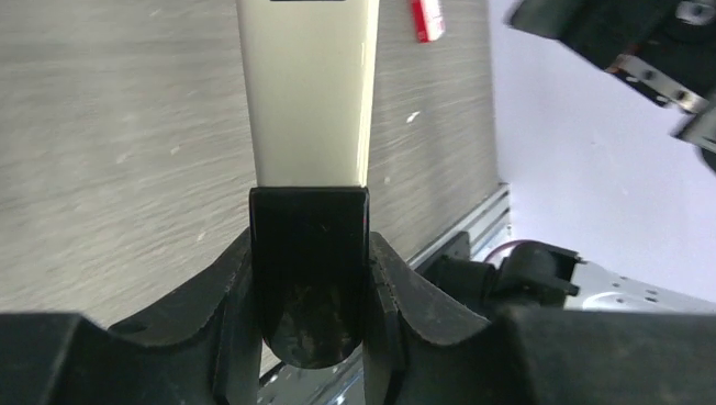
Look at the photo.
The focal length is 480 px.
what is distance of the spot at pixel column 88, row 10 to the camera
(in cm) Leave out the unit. 22.0
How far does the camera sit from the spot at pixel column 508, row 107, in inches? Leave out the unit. 30.8
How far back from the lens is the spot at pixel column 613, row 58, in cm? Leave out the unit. 27.7
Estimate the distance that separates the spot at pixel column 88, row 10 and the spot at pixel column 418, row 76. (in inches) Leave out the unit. 14.6
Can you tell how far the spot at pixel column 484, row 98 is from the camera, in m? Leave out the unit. 0.720
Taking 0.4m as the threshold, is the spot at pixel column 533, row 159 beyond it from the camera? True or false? True
